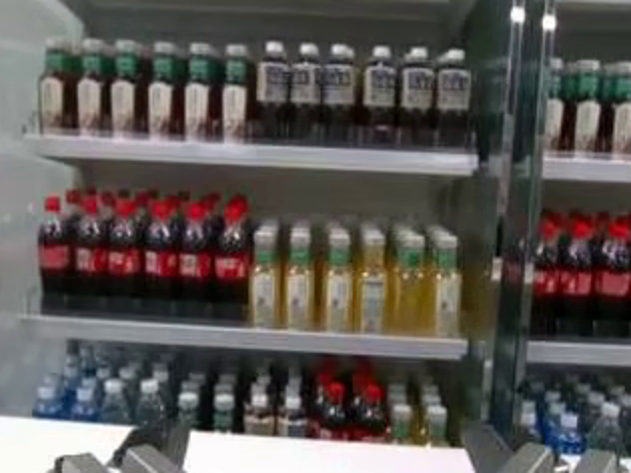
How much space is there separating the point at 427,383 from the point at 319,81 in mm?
690

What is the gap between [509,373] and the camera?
4.008 feet

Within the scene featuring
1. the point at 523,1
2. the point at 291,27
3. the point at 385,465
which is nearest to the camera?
the point at 385,465

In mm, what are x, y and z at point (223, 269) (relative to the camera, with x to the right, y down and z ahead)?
(-184, 66, 1305)

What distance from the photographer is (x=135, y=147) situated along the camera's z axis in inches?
50.68

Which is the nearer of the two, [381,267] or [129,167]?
[381,267]

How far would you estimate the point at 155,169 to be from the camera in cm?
158.3

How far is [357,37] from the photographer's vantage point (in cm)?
156.1

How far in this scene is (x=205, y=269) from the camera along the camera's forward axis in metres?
1.302

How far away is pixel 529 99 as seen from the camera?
3.910 ft

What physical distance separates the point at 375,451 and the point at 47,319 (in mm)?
923

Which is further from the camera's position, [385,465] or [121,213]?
[121,213]

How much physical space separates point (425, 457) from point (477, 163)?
2.663 ft

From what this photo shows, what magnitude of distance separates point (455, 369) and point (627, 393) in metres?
0.447

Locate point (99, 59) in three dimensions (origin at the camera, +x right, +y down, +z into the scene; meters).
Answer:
(-0.429, -0.350, 1.309)

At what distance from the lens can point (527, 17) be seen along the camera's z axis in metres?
1.200

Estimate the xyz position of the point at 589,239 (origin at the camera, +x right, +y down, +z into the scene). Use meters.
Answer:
(0.544, 0.007, 1.336)

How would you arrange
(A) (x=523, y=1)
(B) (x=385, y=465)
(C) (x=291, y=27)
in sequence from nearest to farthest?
(B) (x=385, y=465)
(A) (x=523, y=1)
(C) (x=291, y=27)

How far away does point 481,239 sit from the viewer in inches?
49.89

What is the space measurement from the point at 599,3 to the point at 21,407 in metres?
1.499

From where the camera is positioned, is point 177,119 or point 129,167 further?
point 129,167

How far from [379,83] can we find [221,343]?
59.4cm

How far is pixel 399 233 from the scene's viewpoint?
1.374 meters
